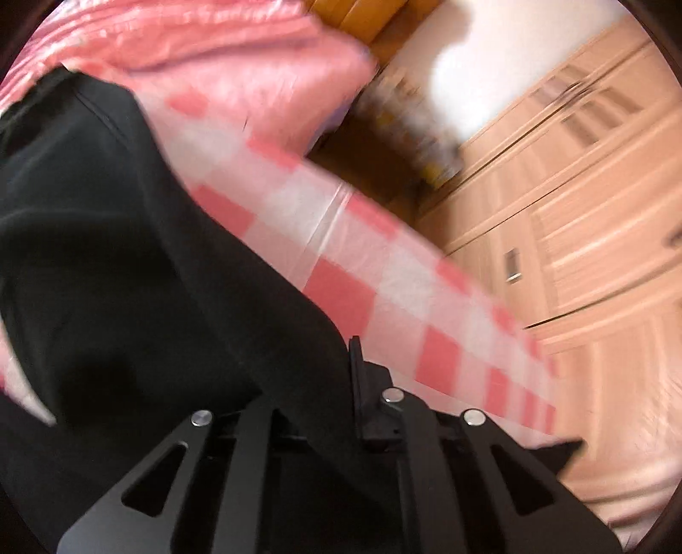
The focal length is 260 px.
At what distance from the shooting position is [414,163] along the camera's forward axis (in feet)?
3.524

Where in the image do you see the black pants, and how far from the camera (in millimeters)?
[128, 277], 117 millimeters

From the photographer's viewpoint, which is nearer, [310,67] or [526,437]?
[526,437]

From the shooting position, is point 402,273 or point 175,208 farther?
point 402,273

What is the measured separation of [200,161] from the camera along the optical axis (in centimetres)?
17.9

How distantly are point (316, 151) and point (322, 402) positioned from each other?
1.261 meters

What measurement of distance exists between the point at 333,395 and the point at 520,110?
141.5cm

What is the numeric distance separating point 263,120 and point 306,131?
7.01 inches

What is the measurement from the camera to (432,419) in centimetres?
6.6

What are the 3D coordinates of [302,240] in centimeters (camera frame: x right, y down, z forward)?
(-2.9, -3.1, 19.8)

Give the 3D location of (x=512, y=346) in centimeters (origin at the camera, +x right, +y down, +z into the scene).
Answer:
(23.2, 8.9, 29.5)

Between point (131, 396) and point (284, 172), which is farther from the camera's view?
point (284, 172)

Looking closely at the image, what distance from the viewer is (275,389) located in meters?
0.079

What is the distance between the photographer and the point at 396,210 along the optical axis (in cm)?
132.1

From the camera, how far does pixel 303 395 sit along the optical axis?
7.9 centimetres

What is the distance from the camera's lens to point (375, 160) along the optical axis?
113.6 cm

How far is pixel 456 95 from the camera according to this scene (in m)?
1.033

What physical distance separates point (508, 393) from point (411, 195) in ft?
4.399

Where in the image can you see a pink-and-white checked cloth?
(383,298)
